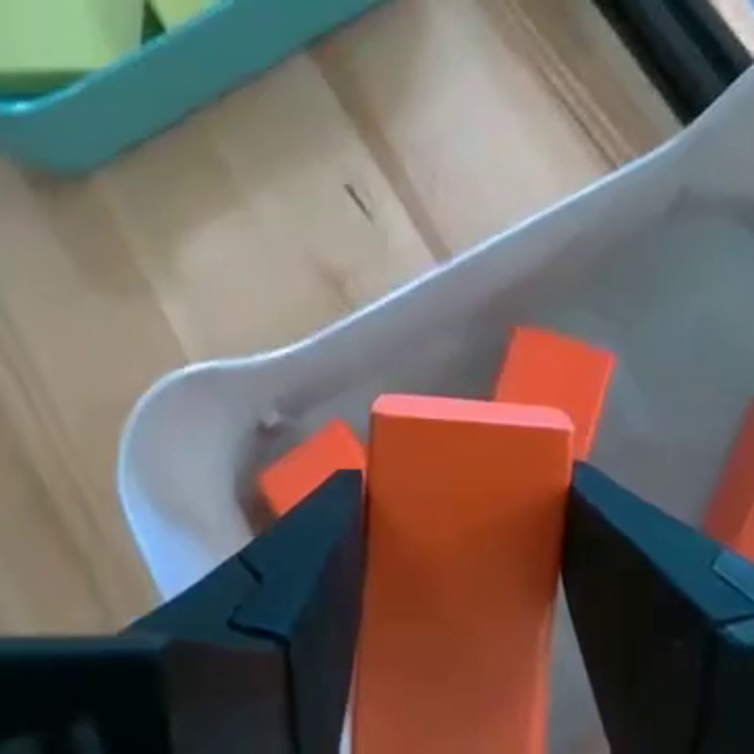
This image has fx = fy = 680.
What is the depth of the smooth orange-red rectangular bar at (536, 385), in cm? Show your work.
Physical span ≈ 2.8 cm
Opposite edges: (502, 374), (601, 406)
Span in pixels = √((601 - 502)² + (406 - 374)²) = 104 px
Depth = focal length × physical span / span in pixels = 680 × 2.8 / 104 = 18.3 cm
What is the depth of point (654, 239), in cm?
21.9
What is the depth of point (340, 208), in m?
0.239
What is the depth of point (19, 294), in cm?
23.9
